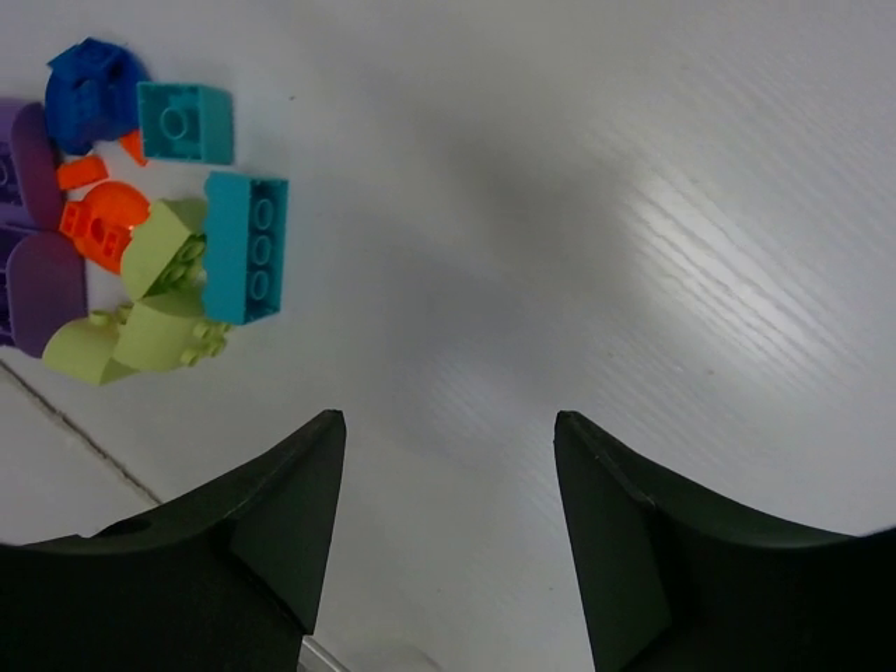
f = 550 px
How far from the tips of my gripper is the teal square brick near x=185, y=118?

18 centimeters

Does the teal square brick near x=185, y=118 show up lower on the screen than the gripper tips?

no

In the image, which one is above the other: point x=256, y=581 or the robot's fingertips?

the robot's fingertips

